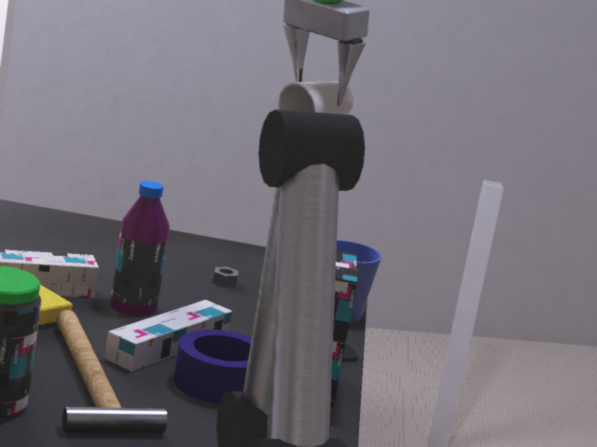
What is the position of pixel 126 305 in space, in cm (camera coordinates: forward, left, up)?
(217.2, 22.0, -10.5)

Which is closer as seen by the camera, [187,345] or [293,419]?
[293,419]

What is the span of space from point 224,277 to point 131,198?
2325 millimetres

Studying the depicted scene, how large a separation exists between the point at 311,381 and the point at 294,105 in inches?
38.58

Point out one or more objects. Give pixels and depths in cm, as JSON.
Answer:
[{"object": "box", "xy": [162, 334], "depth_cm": 203.8}, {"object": "bottle", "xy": [141, 254], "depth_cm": 215.0}]

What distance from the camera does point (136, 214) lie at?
2.145 meters

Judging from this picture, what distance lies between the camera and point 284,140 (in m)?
1.578

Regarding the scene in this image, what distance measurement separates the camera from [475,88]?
4708mm

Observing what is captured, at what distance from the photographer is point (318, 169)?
62.39 inches

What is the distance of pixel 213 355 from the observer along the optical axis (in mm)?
2042

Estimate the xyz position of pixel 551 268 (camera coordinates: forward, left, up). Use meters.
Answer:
(4.944, -0.735, -0.131)

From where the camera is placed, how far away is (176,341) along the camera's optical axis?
6.782 ft

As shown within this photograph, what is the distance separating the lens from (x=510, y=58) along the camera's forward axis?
4698mm

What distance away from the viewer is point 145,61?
449.9cm

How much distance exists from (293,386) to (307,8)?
0.974 meters

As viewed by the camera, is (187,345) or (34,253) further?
(34,253)

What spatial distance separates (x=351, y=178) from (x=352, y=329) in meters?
0.681

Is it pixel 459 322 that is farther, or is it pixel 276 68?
pixel 276 68
